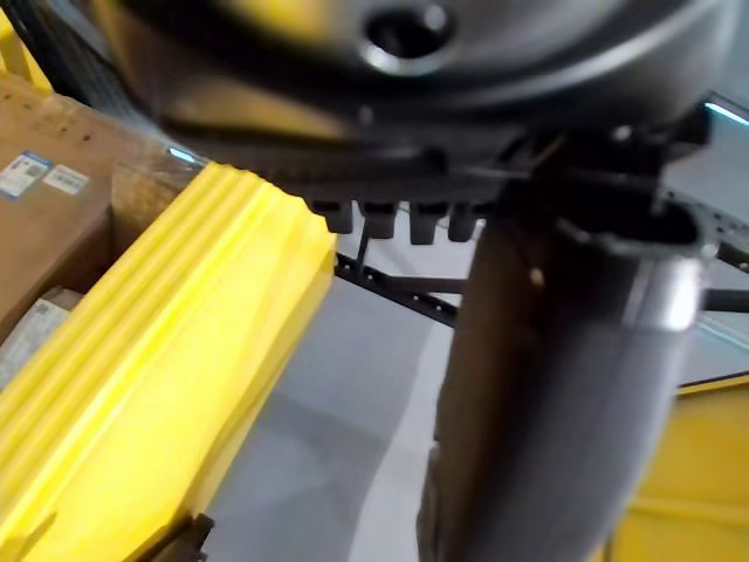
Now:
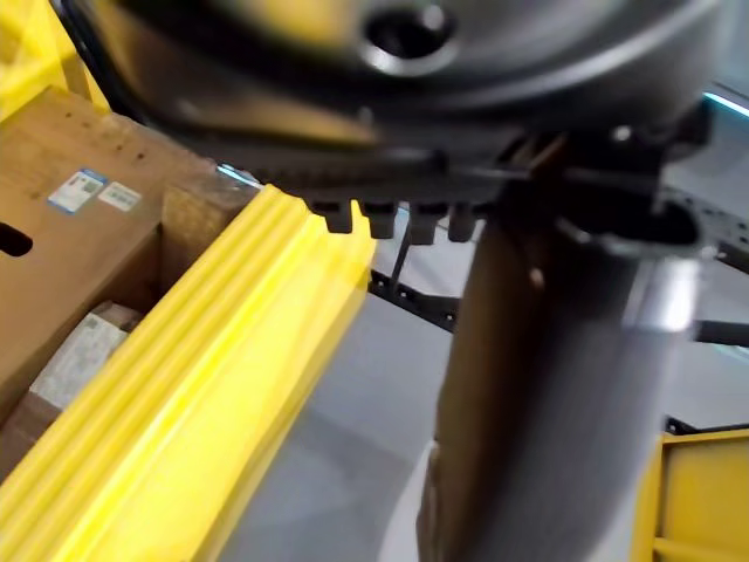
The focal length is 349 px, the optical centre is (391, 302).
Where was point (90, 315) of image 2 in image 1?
[40, 300]
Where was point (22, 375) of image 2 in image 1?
out of view
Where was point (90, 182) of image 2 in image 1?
[34, 165]
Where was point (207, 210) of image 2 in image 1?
[158, 190]
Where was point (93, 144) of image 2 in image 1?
[35, 126]
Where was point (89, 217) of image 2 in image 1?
[34, 201]
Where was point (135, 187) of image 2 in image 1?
[81, 170]
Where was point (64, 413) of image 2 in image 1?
[14, 383]
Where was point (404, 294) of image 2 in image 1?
[370, 276]
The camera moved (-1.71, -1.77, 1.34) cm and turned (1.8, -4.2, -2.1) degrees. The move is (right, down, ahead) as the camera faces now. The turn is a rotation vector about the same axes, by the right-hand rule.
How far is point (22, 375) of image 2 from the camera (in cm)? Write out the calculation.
Match in image 1: out of view, so can't triangulate
Depth by eye ≈ 37.2 cm
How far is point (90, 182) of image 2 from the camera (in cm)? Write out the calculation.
Match in image 1: (34, 165)
Lens distortion: too large to triangulate
Depth by eye ≈ 46.7 cm
